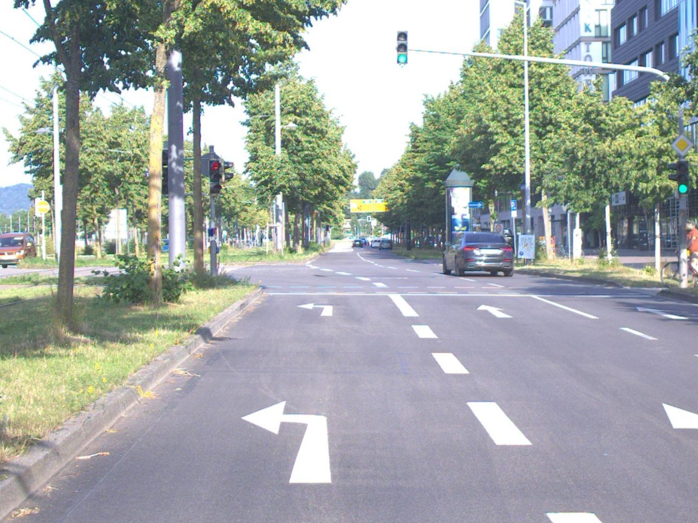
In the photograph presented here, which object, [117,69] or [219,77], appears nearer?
[117,69]

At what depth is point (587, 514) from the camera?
9647 millimetres

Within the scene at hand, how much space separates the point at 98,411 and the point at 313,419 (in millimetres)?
1962

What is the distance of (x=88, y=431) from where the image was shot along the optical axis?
12.0 meters

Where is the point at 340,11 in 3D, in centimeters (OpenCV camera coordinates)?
(-14, -406, 2949)

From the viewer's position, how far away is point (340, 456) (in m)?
11.9

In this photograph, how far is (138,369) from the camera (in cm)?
1615

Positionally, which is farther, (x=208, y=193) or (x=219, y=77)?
(x=208, y=193)

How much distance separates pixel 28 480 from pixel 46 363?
731 centimetres

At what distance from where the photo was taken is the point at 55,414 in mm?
12792

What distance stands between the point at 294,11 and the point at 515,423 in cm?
1676

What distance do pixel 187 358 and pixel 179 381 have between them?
1500 mm

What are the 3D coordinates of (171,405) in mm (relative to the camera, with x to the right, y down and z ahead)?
(-1480, 1202, 15091)

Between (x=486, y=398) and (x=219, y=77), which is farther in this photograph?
(x=219, y=77)

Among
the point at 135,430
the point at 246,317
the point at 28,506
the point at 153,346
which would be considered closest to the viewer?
the point at 28,506

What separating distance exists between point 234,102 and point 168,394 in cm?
2630

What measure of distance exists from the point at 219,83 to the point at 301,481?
89.6 ft

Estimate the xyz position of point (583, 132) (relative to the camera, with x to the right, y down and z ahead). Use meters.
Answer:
(8.72, -4.75, 66.94)

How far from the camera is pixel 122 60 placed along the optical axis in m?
21.3

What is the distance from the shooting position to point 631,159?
190ft

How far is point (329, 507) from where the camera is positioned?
9.85m

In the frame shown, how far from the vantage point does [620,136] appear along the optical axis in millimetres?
58512

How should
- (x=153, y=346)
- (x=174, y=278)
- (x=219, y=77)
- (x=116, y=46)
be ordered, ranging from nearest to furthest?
(x=153, y=346) < (x=116, y=46) < (x=174, y=278) < (x=219, y=77)
